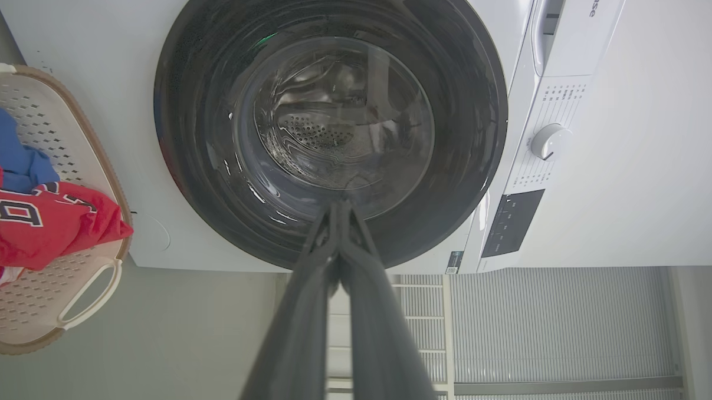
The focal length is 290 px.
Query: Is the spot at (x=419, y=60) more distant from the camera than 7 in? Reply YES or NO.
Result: YES
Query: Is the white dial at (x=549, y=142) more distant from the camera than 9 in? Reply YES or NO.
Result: YES
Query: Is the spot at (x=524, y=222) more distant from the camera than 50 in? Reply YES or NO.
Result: NO
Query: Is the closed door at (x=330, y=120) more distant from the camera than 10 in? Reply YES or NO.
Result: YES
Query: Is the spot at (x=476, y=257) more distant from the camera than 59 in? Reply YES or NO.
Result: NO
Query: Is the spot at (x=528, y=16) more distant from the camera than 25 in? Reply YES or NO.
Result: NO
